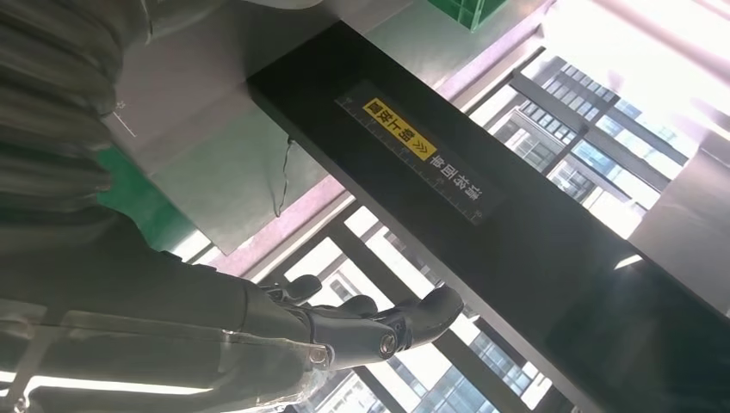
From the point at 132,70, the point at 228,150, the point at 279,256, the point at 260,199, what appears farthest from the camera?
the point at 279,256

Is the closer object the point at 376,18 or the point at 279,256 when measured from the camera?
the point at 376,18

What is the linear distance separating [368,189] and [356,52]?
0.586 feet

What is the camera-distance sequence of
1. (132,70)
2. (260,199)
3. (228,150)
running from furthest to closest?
(260,199)
(228,150)
(132,70)

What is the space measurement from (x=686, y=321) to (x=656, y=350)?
0.131 feet

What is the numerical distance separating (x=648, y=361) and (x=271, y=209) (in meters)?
0.609

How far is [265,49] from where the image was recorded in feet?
1.311

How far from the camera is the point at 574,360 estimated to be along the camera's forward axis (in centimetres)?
30.1

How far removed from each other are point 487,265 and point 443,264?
0.039 metres

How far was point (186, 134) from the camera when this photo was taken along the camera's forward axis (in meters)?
0.414

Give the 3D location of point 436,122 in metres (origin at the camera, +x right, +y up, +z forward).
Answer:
(0.076, 0.094, 0.389)

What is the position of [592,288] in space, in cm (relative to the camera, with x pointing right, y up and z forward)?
(20.1, -6.8, 32.3)

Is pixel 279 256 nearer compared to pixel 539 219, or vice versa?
pixel 539 219

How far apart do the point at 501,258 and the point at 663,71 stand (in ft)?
12.031

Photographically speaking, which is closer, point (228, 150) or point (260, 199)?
point (228, 150)

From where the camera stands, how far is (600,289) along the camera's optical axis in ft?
1.058

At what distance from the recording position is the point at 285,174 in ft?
2.136

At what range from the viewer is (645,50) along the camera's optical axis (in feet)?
9.737

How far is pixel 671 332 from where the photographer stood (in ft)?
1.014

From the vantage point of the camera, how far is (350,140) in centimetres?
37.8

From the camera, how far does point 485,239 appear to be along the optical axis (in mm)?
339

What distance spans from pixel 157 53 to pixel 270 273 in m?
2.329

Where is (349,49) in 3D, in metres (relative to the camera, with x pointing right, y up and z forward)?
(-0.016, 0.188, 0.429)
